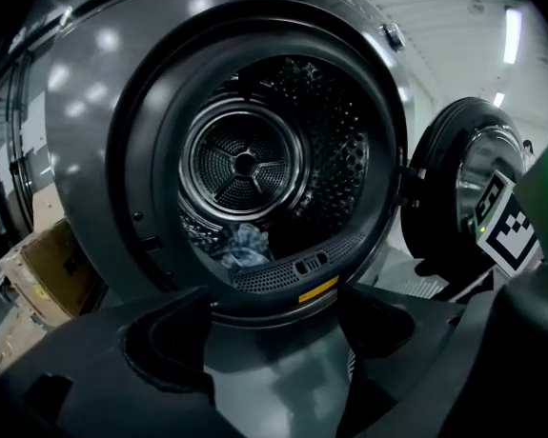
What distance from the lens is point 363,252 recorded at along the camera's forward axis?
11.89 inches

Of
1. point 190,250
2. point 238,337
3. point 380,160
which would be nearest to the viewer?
point 190,250

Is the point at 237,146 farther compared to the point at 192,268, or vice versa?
the point at 237,146

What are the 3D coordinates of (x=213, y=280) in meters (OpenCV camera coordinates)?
(-0.075, 0.077, 0.164)

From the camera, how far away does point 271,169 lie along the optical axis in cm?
61.8

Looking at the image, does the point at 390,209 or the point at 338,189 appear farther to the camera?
the point at 338,189

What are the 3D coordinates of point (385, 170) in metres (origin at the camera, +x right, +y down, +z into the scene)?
(0.229, -0.098, 0.245)

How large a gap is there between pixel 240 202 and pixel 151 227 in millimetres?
522

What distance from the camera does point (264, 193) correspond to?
64.8 centimetres

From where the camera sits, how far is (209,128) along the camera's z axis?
45.4cm

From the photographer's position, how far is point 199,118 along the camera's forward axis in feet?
1.355

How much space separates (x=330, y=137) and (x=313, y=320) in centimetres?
55.5

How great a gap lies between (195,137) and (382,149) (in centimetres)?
56.8

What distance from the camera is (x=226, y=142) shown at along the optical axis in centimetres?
50.5

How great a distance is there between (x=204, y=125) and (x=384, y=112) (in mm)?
538

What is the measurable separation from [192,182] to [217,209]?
6.03 inches

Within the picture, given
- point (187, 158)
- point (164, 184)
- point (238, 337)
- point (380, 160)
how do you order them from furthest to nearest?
point (187, 158), point (380, 160), point (238, 337), point (164, 184)

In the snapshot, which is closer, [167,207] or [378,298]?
[378,298]

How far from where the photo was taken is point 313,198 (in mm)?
612

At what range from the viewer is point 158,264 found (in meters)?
0.121

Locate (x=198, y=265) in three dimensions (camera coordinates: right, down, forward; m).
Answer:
(-0.084, 0.052, 0.147)

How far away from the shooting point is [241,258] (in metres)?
0.294

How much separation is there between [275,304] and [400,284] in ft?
1.115
